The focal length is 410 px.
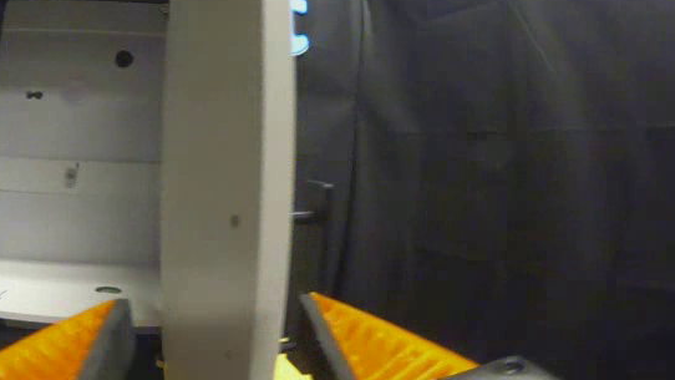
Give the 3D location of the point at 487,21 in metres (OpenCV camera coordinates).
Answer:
(0.426, -0.456, 0.912)

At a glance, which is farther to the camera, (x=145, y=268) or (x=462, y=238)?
(x=462, y=238)

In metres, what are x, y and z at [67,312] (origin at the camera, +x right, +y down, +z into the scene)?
(-0.354, 0.218, 0.445)

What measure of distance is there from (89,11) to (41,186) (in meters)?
0.411

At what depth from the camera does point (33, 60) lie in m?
0.544

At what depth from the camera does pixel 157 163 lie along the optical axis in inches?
27.67

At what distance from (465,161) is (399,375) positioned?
0.989m

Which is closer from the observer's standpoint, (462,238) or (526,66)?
(526,66)

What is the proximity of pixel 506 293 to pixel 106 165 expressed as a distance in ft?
3.167

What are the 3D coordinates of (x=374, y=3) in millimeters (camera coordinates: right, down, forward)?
(164, -700, 1225)

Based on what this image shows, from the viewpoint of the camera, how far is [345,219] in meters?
1.259

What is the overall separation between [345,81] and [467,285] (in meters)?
0.773

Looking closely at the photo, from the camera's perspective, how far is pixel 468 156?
1.013 m

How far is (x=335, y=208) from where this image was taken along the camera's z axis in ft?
4.050

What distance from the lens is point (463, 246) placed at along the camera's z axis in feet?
3.364

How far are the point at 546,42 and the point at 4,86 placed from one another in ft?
3.846

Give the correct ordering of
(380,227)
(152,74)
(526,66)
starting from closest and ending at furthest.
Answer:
(152,74) → (526,66) → (380,227)

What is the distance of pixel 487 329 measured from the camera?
94.1cm

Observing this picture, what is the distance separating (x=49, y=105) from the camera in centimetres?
57.7

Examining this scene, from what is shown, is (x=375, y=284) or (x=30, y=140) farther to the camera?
(x=375, y=284)

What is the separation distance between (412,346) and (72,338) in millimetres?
106

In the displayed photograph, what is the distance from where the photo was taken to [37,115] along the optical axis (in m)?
0.567

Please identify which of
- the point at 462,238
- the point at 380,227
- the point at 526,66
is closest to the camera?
the point at 526,66
